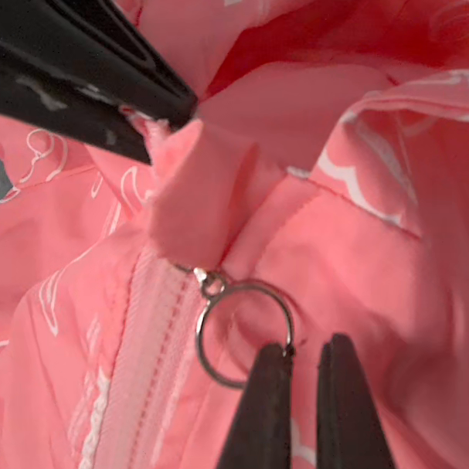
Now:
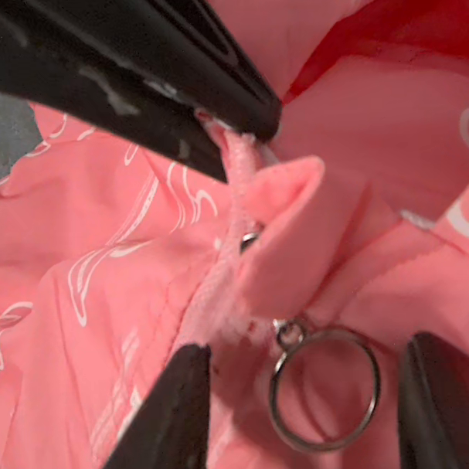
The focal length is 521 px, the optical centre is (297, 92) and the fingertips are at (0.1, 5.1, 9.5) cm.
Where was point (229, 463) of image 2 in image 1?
[182, 418]
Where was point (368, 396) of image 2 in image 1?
[284, 337]
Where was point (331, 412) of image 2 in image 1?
[257, 354]
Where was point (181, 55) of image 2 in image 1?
[103, 62]
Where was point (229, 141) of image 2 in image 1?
[149, 128]
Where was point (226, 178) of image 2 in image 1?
[150, 160]
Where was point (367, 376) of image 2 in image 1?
[282, 320]
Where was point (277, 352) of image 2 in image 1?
[204, 303]
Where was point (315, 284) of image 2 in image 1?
[222, 236]
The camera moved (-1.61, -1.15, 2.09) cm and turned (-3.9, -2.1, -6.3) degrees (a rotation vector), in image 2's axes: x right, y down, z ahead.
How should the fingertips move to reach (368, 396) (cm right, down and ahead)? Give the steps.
In image 1: (284, 337)
Lens distortion: small
With the camera's turn undone = (284, 337) rotated by (3.9, 2.1, 6.3) degrees = (279, 293)
Shift in y = 293 - 396 = -103 px
Pixels from centre = 293 - 92 = 201 px
Depth = (focal length × move down - pixels from centre × move ahead) / shift = (521 × (-1.15) - 201 × 2.09) / (-103) = (-599.15 - 420.09) / (-103) = -1019.24 / (-103) = 9.9 cm
Right of the camera ≈ 1.4 cm
Down from the camera ≈ 5.4 cm
From the fingertips = (right, down, depth) - fingertips = (1.4, 5.4, 9.9) - (0.1, 5.1, 9.5) = (1.3, 0.3, 0.4) cm
Between the fingers? yes
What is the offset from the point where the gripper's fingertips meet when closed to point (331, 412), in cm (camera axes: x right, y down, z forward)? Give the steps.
In image 1: (257, 354)
Lens distortion: small
With the camera's turn undone = (257, 354) rotated by (3.9, 2.1, 6.3) degrees = (251, 306)
Shift in y = 306 - 412 = -106 px
Pixels from centre = 306 - 92 = 214 px
Depth = (focal length × move down - pixels from centre × move ahead) / shift = (521 × (-1.15) - 214 × 2.09) / (-106) = (-599.15 - 447.26) / (-106) = -1046.41 / (-106) = 9.9 cm
Right of the camera ≈ 0.6 cm
Down from the camera ≈ 5.7 cm
From the fingertips = (right, down, depth) - fingertips = (0.6, 5.7, 9.9) - (0.1, 5.1, 9.5) = (0.5, 0.6, 0.4) cm
Between the fingers? yes
